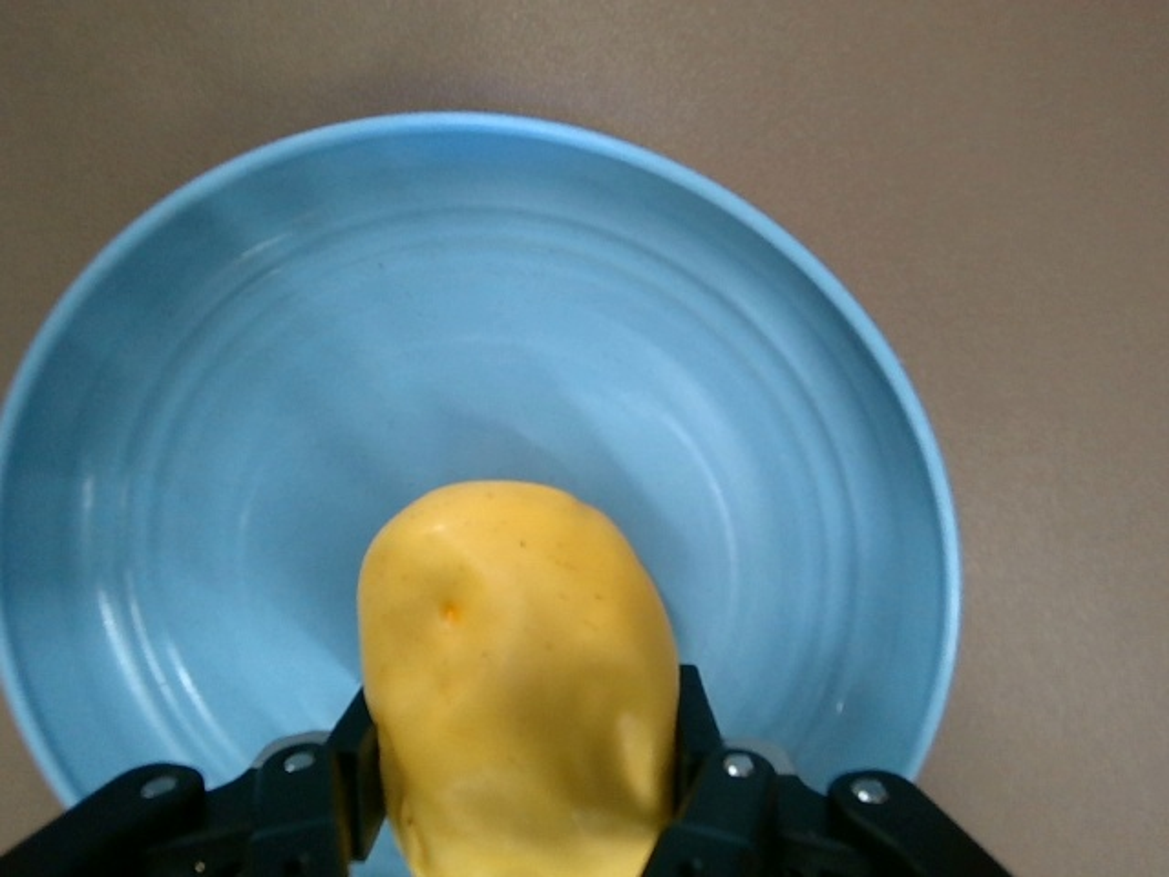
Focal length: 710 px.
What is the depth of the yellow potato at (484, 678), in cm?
12.3
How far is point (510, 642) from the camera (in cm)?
11.3
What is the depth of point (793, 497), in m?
0.152
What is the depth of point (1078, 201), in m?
0.147
